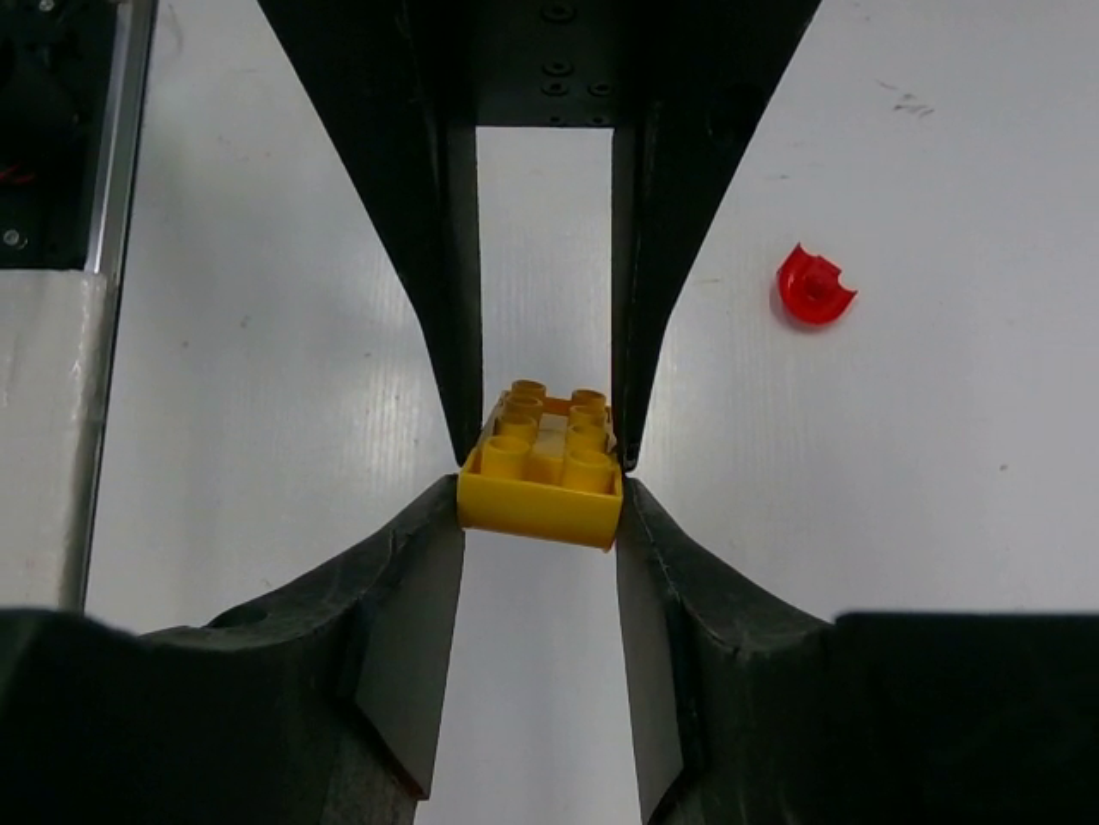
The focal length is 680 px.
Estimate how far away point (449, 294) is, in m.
0.121
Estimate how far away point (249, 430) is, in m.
0.415
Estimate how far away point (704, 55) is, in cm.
9.1
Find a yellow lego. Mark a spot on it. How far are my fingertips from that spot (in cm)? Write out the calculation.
Where the fingertips would meet: pixel (539, 493), depth ≈ 14.9 cm
Yellow lego: pixel (540, 476), depth ≈ 13.9 cm
Ahead = object depth - fingertip depth = 13.9 - 14.9 = -1.0 cm
Right of the fingertips ≈ 0.1 cm
Down from the fingertips ≈ -0.5 cm
Straight-line distance = sqrt(ahead^2 + right^2 + down^2) = sqrt((-1.0)^2 + 0.1^2 + (-0.5)^2) = 1.1 cm
